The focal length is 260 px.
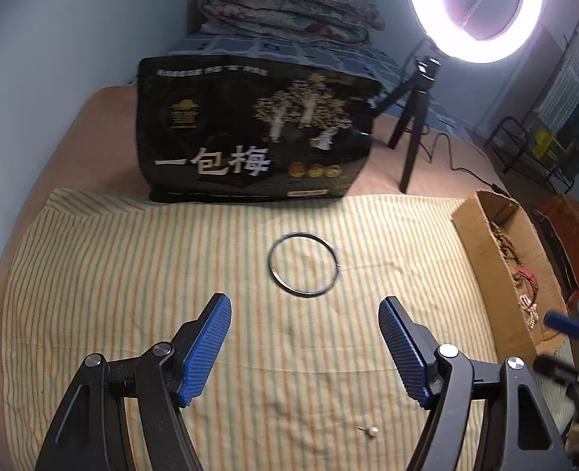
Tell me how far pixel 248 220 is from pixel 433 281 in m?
0.225

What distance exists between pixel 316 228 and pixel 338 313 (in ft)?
0.314

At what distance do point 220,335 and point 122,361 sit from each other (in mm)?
45

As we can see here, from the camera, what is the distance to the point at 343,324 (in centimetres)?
22.1

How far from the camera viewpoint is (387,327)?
0.102 metres

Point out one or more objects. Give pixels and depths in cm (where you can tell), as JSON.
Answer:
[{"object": "thin dark bangle", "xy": [305, 263]}, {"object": "small pearl stud", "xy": [371, 430], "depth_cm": 16.4}, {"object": "black printed bag", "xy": [256, 128], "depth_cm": 22.3}, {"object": "striped cloth", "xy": [136, 282], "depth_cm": 19.7}]

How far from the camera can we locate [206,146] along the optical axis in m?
0.219

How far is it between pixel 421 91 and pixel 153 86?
32.0cm

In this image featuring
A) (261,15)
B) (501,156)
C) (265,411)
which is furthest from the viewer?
(501,156)

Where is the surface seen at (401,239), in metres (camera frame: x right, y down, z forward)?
(0.137, 0.005, 0.293)

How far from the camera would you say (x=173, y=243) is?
0.747ft

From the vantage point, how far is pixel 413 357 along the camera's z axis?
2.83 inches

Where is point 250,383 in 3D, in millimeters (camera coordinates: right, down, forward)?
(-32, 117, 176)

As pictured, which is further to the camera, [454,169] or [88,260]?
[454,169]

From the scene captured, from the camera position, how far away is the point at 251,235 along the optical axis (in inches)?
9.97

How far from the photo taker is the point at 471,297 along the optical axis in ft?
0.859

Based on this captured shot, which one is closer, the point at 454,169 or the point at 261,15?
the point at 454,169

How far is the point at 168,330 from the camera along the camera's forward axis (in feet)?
0.603
